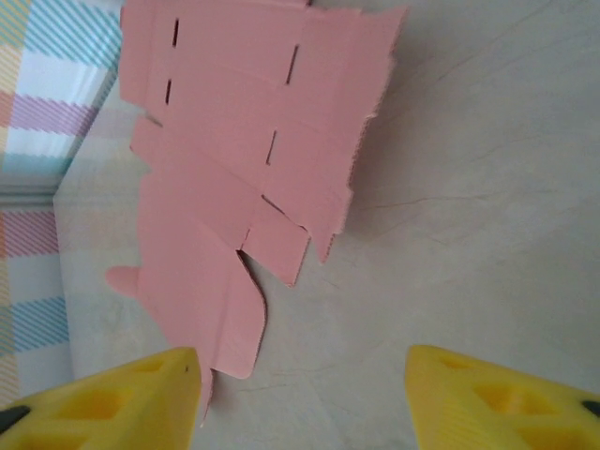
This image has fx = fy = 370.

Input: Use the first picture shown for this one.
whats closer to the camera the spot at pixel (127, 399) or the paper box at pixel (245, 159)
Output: The spot at pixel (127, 399), I think.
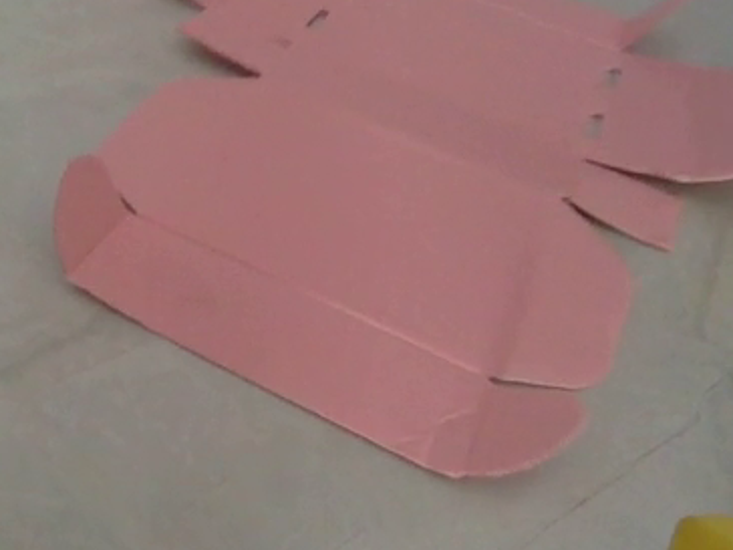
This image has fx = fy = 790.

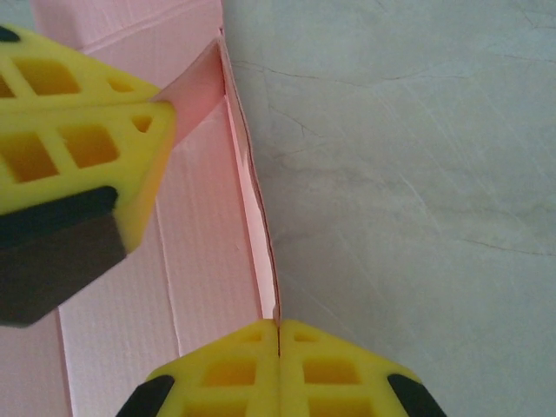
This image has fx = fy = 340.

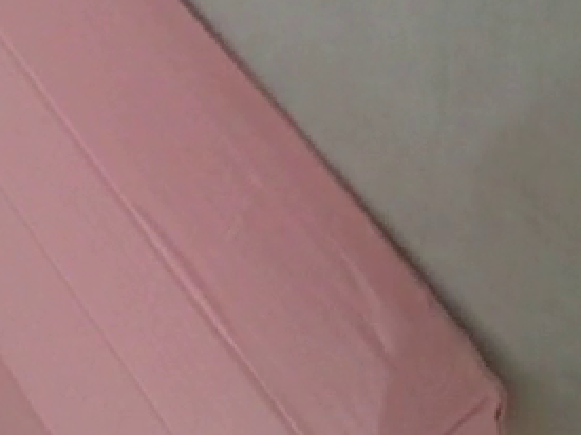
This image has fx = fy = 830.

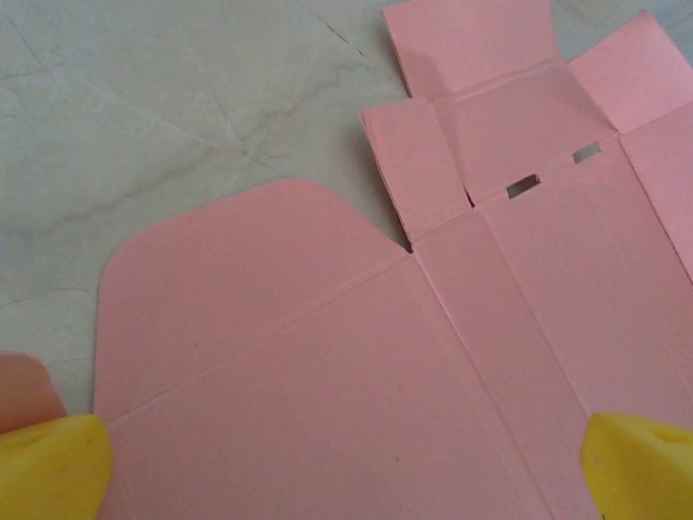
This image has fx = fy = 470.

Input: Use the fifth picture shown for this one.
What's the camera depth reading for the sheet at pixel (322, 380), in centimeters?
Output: The sheet at pixel (322, 380) sits about 12.7cm away.
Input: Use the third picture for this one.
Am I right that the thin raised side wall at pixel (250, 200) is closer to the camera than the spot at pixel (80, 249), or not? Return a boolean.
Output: False
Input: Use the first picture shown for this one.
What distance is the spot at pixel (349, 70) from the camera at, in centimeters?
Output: Depth: 16.4cm.
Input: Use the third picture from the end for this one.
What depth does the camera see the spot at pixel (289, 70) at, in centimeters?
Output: Maybe 14.9cm.
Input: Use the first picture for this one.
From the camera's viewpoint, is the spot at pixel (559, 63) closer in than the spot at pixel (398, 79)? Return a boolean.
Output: True
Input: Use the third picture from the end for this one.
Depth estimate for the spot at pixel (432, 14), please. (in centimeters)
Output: Estimated at 14.1cm.
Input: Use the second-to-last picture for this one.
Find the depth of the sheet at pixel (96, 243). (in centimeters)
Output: Somewhere near 16.0cm.
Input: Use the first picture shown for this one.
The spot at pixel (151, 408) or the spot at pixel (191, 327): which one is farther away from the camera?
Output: Probably the spot at pixel (191, 327).
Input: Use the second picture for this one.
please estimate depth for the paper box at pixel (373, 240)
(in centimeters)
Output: Approximately 31.2cm.
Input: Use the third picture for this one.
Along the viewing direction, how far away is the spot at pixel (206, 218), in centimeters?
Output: Looks like 15.0cm.
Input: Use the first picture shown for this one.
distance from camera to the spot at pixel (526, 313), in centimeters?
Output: Roughly 12.2cm from the viewpoint.
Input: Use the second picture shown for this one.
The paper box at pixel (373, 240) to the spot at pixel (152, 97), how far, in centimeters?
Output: My estimate is 12.2cm.
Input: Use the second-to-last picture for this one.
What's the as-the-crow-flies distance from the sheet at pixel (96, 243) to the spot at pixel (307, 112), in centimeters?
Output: roughly 6.8cm
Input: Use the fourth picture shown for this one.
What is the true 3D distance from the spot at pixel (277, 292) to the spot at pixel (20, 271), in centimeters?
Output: About 9.0cm.
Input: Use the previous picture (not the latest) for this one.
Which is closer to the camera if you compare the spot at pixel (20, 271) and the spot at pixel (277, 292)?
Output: I'd say the spot at pixel (277, 292).
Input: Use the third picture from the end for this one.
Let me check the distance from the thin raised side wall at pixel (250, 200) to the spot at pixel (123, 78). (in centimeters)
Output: Straight line: 7.2cm.
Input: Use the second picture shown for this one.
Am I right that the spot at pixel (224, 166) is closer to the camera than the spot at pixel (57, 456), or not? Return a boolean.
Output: False
